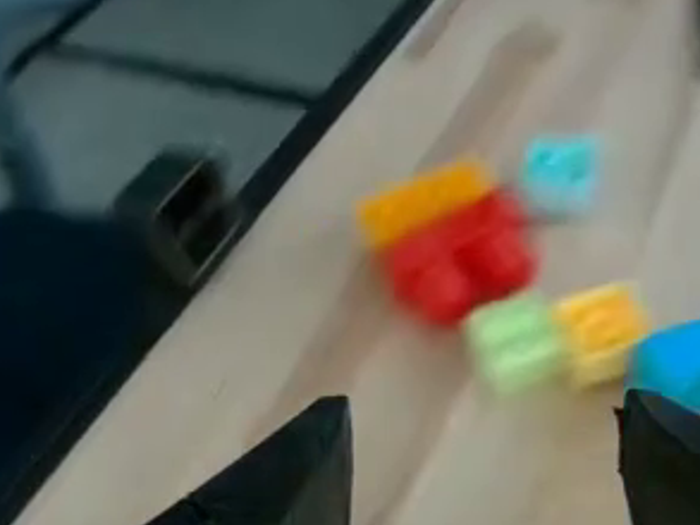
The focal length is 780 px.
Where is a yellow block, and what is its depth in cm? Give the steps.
Location: (600, 318)
Opposite edges: (594, 290), (616, 378)
Size in the image = √((616 - 594)² + (378 - 290)²) = 91 px
Actual size ≈ 3.7 cm
Distance from the camera = focal length × actual size / size in the image = 780 × 3.7 / 91 = 31.7 cm
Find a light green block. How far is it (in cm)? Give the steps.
Location: (510, 330)
Opposite edges: (473, 359), (556, 326)
Size in the image = √((556 - 473)² + (359 - 326)²) = 89 px
Actual size ≈ 3.5 cm
Distance from the camera = focal length × actual size / size in the image = 780 × 3.5 / 89 = 30.7 cm
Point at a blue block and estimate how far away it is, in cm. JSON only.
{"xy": [684, 371], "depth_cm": 27.9}
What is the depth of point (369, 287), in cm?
36.2
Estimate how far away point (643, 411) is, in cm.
9.8
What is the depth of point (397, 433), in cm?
31.1
